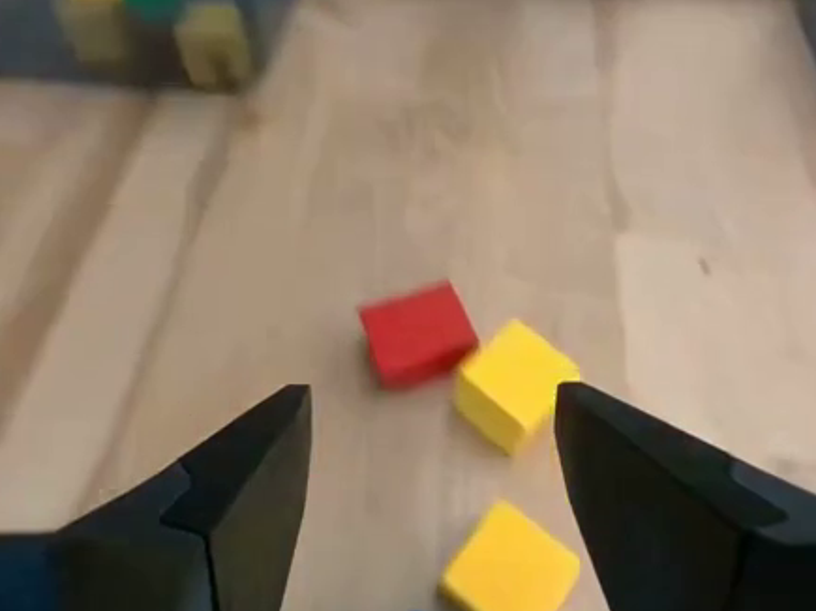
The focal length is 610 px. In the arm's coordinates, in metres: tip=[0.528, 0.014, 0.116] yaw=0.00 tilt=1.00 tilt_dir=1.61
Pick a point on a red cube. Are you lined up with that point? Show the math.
Red cube: pixel (417, 332)
Going straight down, the gripper lands at: (424, 566)
Gap right in the image ≈ 0.001 m
Gap up in the image ≈ 0.075 m
Image right, in the arm's axes = (cos(yaw), sin(yaw)) = (cos(0.00), sin(0.00)) = (1.000, 0.000)
Image up, in the arm's axes = (-sin(yaw), cos(yaw)) = (0.000, 1.000)
Move = gap right · image right + gap up · image up = 0.001 · (1.000, 0.000) + 0.075 · (0.000, 1.000) = (0.001, 0.075) m
Goal = tip + move = (0.528, 0.014) + (0.001, 0.075) = (0.529, 0.089) m
Length of the move = √(0.001² + 0.075²) = 0.075 m
Lined up (within 0.02 m)? 0.075 ≥ 0.02, so no
